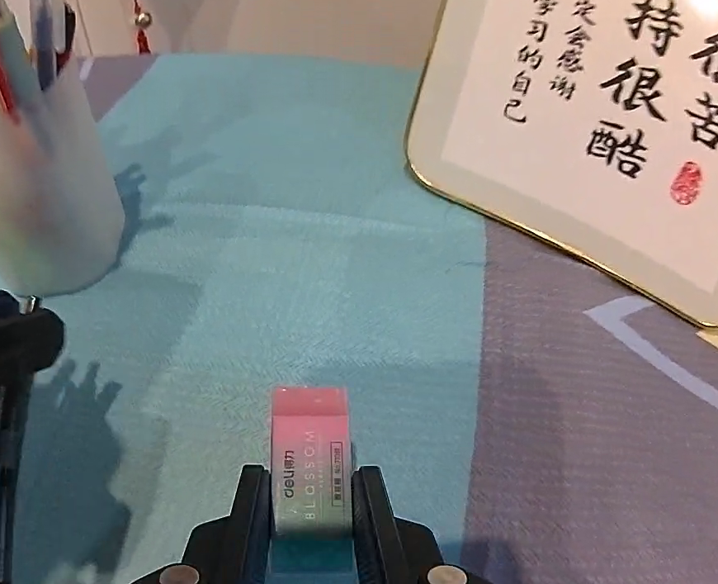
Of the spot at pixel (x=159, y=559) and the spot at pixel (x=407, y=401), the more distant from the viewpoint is the spot at pixel (x=407, y=401).
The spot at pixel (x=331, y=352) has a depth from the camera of 19.2 cm.
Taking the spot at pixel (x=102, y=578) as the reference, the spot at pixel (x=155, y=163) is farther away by 13.7 cm.
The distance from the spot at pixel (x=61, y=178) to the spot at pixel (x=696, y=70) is 27.0 cm.
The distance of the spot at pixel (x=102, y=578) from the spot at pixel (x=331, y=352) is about 11.7 cm.
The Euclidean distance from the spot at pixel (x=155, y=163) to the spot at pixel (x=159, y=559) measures 21.2 cm.
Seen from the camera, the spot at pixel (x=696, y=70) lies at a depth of 17.3 cm.
